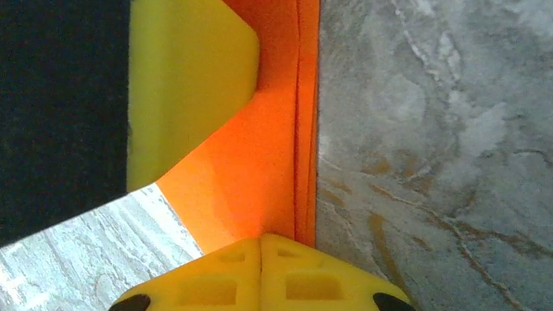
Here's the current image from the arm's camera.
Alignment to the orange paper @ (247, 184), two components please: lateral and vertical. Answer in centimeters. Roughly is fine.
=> left: 0, then up: 2
